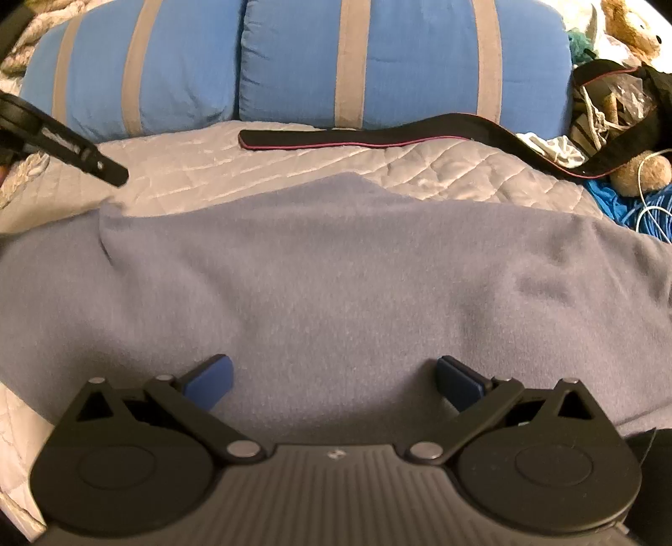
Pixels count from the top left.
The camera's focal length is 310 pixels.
Which is farther out, the spot at pixel 321,52 or the spot at pixel 258,225? Format: JSON

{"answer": "spot at pixel 321,52"}

How far from the camera would you say the spot at pixel 219,222 is (cm)? Format: JSON

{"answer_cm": 20.3}

Depth ordering question: the spot at pixel 127,76 in front of the spot at pixel 242,359 relative to the camera? Format: JSON

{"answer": false}

